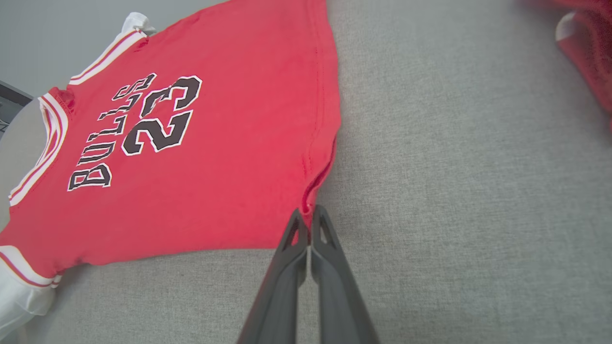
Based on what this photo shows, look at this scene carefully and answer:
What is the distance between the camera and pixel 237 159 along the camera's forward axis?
7.05 inches

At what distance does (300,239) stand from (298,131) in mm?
101

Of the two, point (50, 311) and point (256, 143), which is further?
point (50, 311)

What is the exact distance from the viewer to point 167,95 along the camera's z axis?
0.234 meters

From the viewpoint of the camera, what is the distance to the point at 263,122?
0.184 m

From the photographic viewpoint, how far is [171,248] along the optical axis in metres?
0.174

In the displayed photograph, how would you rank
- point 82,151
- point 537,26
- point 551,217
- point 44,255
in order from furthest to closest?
point 82,151, point 44,255, point 537,26, point 551,217

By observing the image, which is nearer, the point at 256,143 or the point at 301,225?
the point at 301,225

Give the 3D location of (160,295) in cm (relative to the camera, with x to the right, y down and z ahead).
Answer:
(-10.6, 9.0, 17.1)

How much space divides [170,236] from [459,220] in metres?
0.191

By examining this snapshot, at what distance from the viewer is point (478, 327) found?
11.5cm

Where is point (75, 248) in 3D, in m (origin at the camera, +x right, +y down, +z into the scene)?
(-0.196, 0.066, 0.195)

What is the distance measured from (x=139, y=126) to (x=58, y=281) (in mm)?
160

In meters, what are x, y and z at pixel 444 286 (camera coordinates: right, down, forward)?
(0.073, 0.061, 0.125)

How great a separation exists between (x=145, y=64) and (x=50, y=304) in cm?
26.8

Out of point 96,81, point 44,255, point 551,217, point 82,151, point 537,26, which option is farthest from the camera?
point 96,81

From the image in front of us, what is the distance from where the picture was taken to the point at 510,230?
0.124 meters

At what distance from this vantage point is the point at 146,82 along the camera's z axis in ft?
0.855

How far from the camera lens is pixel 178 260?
6.82 inches

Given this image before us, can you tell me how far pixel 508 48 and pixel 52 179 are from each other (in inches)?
16.84

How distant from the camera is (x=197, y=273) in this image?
0.166 metres

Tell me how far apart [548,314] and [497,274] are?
2.6 cm

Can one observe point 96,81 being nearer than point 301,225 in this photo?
No
